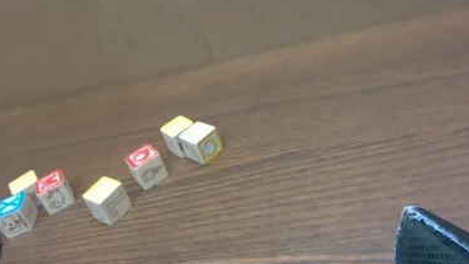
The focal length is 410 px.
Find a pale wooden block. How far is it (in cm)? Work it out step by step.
Location: (107, 199)
Edges: (93, 185), (123, 215)
Span in pixels = √((123 − 93)² + (215 − 185)²) = 42 px
Real span ≈ 4.1 cm
Distance from the camera = focal length × real span / span in pixels = 410 × 4.1 / 42 = 40.0 cm
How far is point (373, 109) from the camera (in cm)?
41.8
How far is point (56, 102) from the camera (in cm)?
74.1
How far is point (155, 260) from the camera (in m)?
0.340
